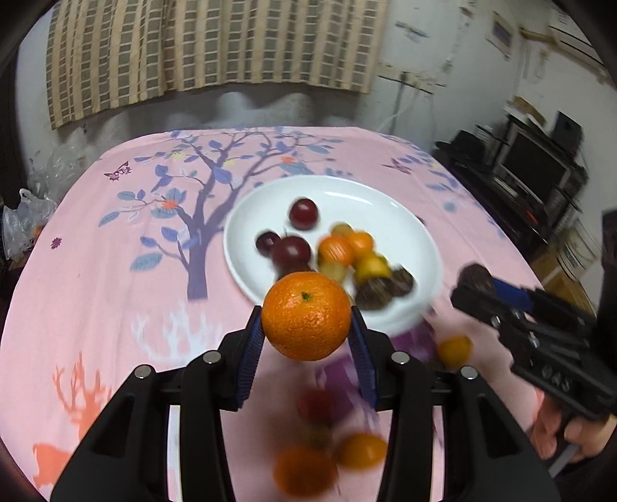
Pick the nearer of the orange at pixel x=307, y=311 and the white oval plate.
The orange

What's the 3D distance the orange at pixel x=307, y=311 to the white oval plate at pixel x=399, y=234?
0.257 m

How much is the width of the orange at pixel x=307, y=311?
0.041 m

